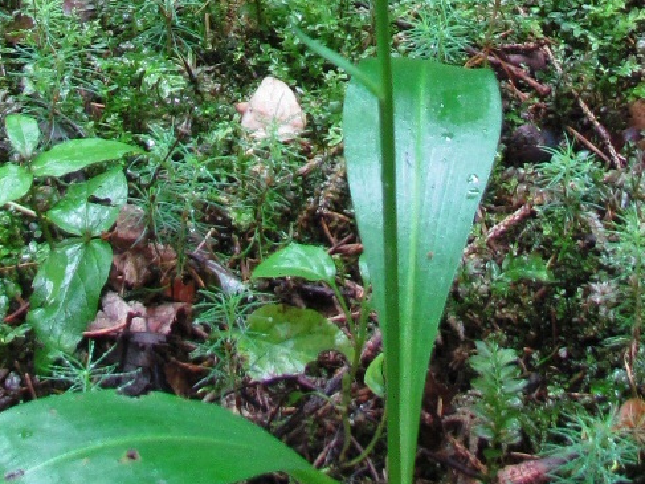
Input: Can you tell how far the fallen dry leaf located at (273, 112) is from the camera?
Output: 53.5 cm
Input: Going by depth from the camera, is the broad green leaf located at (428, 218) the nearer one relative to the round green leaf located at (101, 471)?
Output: no
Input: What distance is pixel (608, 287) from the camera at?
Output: 45.8 cm
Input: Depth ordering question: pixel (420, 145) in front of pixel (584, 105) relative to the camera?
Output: yes
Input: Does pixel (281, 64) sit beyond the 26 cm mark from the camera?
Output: yes
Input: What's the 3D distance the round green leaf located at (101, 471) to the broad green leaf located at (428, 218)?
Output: 13.0 cm
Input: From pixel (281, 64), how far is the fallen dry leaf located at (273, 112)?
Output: 2.6 cm
